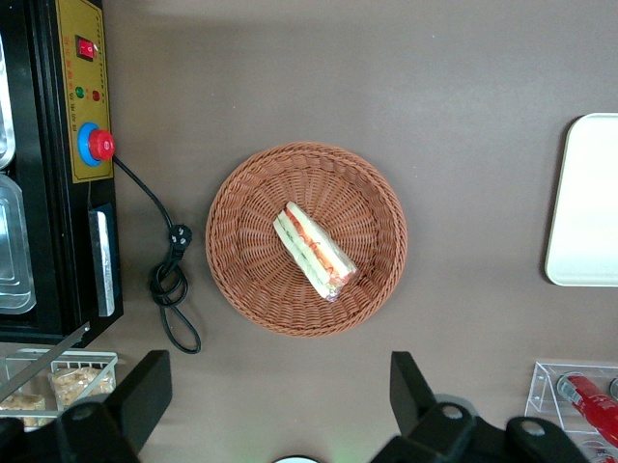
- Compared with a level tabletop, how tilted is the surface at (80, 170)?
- 89°
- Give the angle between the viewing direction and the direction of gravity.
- 13°
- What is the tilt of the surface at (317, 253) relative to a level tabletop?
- 42°
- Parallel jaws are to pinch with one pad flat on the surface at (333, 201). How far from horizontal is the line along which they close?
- 88°
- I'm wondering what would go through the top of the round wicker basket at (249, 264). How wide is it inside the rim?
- 27 cm
